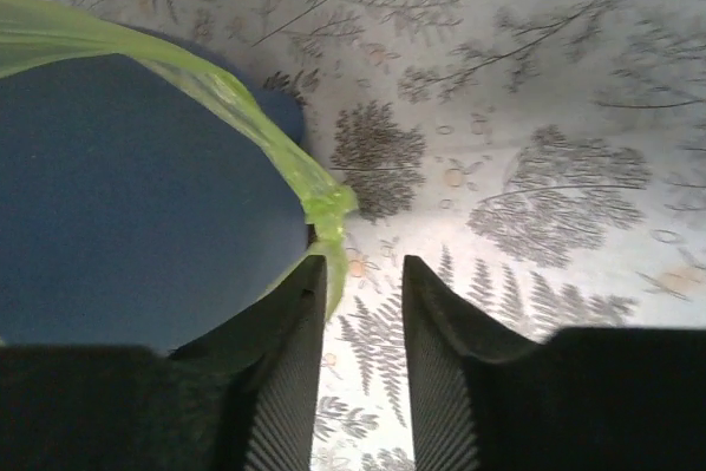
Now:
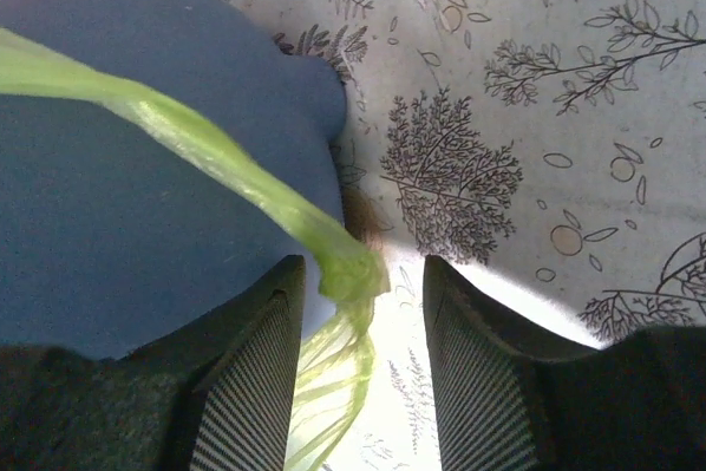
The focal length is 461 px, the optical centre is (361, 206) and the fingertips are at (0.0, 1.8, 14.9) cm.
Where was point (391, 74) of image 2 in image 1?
[336, 97]
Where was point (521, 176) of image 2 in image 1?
[425, 145]
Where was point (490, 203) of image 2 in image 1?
[407, 167]
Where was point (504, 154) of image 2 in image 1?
[413, 133]
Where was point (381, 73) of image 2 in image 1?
[329, 97]
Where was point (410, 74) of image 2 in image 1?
[350, 95]
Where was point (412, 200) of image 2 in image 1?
[355, 179]
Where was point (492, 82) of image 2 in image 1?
[402, 91]
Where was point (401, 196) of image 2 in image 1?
[346, 179]
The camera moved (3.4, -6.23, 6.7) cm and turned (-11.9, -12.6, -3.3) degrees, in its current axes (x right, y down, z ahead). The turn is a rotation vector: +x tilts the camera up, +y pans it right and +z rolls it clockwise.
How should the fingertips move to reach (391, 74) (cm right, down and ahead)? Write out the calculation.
Same point in image 1: (336, 97)
Lens distortion: small
With the camera's turn undone = (336, 97) rotated by (11.9, 12.6, 3.3) degrees = (450, -12)
Parallax in y = -12 − 74 = -86 px
Pixels from centre = -12 − 206 = -218 px
Depth = (focal length × move down − pixels from centre × move ahead) ÷ parallax = (461 × (-6.23) − (-218) × 6.7) ÷ (-86) = (-2872.03 − (-1460.6)) ÷ (-86) = -1411.43 ÷ (-86) = 16.4 cm
Right of the camera = (x − centre x) × depth ÷ focal length = (391 − 361) × 16.4 ÷ 461 = 1.1 cm
Down from the camera = (y − centre y) × depth ÷ focal length = (74 − 206) × 16.4 ÷ 461 = -4.7 cm
From the fingertips = (right, down, depth) − fingertips = (1.1, -4.7, 16.4) − (0.0, 1.8, 14.9) = (1.1, -6.5, 1.5) cm
Between the fingers? no
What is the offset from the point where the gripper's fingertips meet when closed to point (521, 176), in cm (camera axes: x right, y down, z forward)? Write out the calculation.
Same point in image 1: (425, 145)
Lens distortion: small
With the camera's turn undone = (425, 145) rotated by (11.9, 12.6, 3.3) degrees = (547, 43)
Parallax in y = 43 − 176 = -133 px
Pixels from centre = 43 − 206 = -163 px
Depth = (focal length × move down − pixels from centre × move ahead) ÷ parallax = (461 × (-6.23) − (-163) × 6.7) ÷ (-133) = (-2872.03 − (-1092.1)) ÷ (-133) = -1779.93 ÷ (-133) = 13.4 cm
Right of the camera = (x − centre x) × depth ÷ focal length = (521 − 361) × 13.4 ÷ 461 = 4.7 cm
Down from the camera = (y − centre y) × depth ÷ focal length = (176 − 206) × 13.4 ÷ 461 = -0.9 cm
From the fingertips = (right, down, depth) − fingertips = (4.7, -0.9, 13.4) − (0.0, 1.8, 14.9) = (4.7, -2.7, -1.5) cm
Between the fingers? no
